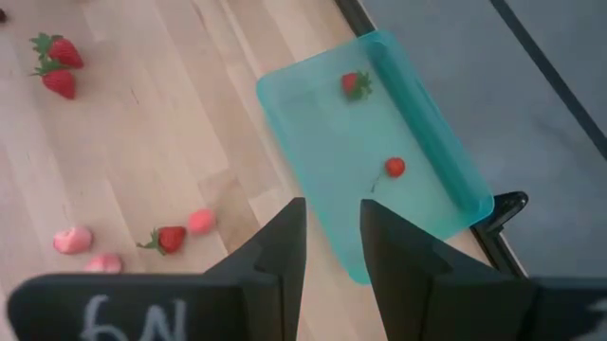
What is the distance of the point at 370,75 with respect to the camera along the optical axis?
0.435 metres

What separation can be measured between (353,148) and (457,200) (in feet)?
0.490

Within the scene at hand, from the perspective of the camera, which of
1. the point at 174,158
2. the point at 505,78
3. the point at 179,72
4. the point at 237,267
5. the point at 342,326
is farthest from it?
the point at 505,78

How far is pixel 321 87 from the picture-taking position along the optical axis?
42.7cm

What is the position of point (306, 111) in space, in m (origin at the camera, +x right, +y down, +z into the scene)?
(0.006, -0.078, 0.417)

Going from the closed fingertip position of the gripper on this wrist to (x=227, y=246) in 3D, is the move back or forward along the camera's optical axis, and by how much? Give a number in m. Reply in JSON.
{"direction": "forward", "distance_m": 0.258}

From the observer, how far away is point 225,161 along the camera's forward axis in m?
0.392

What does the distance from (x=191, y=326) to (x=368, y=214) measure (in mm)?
68

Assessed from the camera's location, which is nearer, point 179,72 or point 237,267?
point 237,267

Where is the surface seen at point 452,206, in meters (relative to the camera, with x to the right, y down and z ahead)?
(0.196, 0.048, 0.401)

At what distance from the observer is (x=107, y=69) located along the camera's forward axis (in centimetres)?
40.6

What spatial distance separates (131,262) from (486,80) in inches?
64.79

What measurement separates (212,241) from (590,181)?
1.744 metres

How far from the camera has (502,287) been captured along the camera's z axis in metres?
0.042

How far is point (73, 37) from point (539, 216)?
1656 mm

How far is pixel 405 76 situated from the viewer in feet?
1.275

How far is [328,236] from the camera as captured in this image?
38.0cm

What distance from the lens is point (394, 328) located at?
78 mm

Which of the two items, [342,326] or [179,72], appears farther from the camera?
[179,72]

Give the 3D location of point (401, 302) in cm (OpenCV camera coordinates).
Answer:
(2.4, 3.2, 7.3)

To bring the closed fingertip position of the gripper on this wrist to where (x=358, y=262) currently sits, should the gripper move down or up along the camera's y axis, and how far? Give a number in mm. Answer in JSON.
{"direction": "down", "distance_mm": 96}

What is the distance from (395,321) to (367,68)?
1.340ft

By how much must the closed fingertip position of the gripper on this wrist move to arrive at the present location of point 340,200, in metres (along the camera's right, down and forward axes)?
(0.038, 0.021, 0.283)

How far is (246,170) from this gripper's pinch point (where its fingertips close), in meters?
0.295

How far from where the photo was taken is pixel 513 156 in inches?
54.48

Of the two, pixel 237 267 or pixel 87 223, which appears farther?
pixel 87 223

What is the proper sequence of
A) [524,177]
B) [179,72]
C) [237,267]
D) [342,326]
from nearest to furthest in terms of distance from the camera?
1. [237,267]
2. [342,326]
3. [179,72]
4. [524,177]
